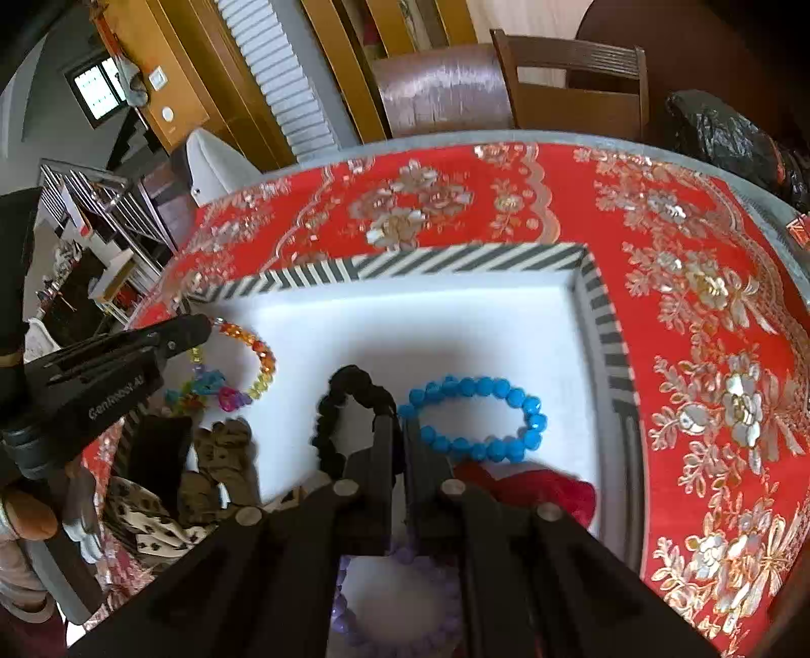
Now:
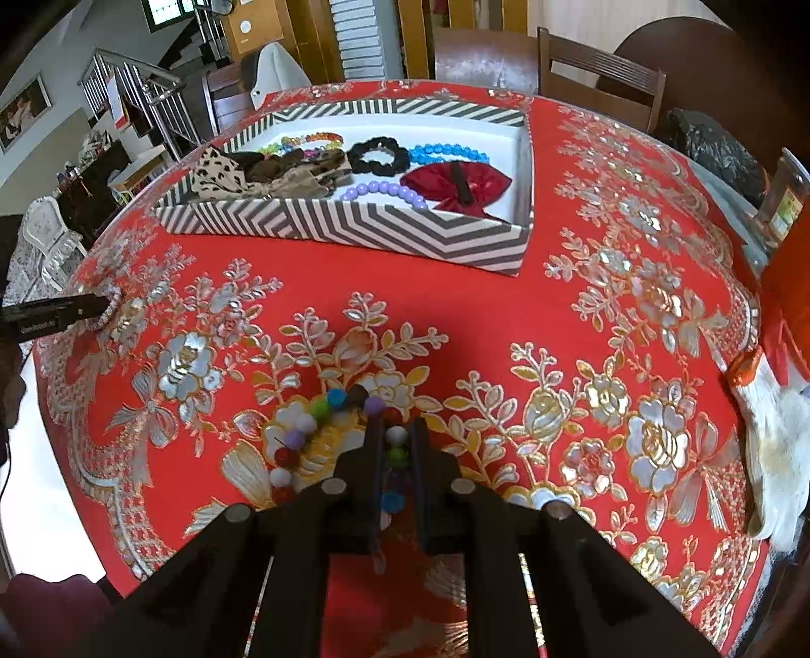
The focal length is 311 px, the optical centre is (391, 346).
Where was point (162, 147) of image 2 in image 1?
[130, 251]
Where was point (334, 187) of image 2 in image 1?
hidden
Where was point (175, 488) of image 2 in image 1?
out of view
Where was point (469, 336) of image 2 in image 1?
out of view
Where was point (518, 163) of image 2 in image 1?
[593, 386]
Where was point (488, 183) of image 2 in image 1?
hidden
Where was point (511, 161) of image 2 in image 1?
[579, 380]
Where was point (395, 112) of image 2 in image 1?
[356, 278]
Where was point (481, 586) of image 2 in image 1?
on the gripper
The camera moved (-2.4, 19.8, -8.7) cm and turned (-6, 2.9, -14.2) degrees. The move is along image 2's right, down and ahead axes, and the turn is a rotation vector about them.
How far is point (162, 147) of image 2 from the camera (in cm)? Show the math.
Same point in image 1: (130, 251)
Lens distortion: too large to triangulate
Estimated depth ≈ 155.6 cm
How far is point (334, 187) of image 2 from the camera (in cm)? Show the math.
Same point in image 1: hidden, so can't triangulate
Estimated depth ≈ 22.2 cm
